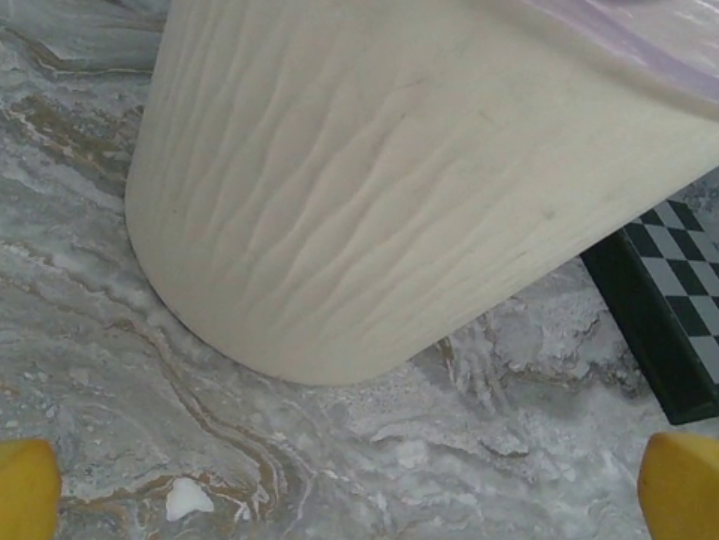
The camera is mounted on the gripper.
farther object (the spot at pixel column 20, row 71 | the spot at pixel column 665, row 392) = spot at pixel column 665, row 392
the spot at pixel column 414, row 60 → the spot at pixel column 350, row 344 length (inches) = 6.2
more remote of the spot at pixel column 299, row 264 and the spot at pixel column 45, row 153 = spot at pixel column 45, row 153
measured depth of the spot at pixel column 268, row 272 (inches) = 9.9
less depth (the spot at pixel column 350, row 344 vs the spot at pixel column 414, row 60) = spot at pixel column 414, row 60
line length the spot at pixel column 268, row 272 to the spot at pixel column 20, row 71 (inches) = 9.0
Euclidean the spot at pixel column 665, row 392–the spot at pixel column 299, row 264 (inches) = 15.3
